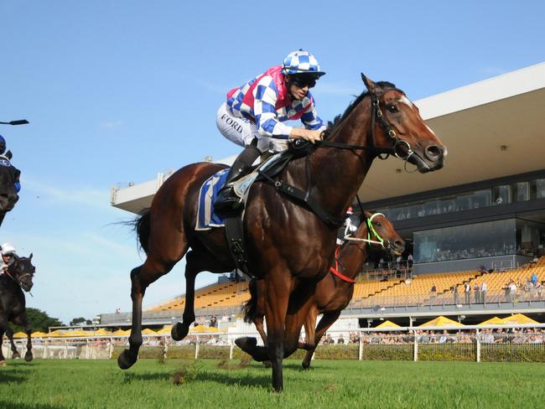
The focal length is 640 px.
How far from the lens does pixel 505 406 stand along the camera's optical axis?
4023 millimetres

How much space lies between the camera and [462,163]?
33.9 metres

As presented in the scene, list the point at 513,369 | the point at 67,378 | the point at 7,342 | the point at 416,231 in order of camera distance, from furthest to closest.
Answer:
the point at 416,231, the point at 7,342, the point at 513,369, the point at 67,378

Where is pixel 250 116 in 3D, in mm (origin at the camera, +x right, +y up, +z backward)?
(-209, 833, -6070)

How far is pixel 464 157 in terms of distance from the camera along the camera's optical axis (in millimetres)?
33062

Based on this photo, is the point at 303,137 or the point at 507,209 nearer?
the point at 303,137

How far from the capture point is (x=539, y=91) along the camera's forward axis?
2556 centimetres

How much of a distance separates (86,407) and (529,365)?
31.4 feet

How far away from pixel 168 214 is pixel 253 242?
1457mm

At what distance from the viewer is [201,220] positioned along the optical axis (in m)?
5.88

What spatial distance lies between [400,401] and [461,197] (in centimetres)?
3489

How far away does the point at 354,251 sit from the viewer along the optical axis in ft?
32.5

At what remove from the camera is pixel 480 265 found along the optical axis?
113 feet

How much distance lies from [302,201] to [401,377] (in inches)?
134

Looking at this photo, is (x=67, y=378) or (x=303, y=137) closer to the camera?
(x=303, y=137)

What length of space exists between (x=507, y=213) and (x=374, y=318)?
9.47m

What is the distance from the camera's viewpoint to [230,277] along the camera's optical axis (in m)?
6.69

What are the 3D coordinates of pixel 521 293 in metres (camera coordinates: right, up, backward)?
(9.99, -3.57, -25.80)

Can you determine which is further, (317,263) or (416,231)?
(416,231)

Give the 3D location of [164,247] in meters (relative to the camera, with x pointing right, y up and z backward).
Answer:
(-1.04, -0.42, -6.21)

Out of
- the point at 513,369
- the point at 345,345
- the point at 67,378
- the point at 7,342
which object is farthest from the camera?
the point at 7,342

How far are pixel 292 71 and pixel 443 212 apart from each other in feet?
111

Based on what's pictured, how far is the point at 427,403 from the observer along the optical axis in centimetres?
405
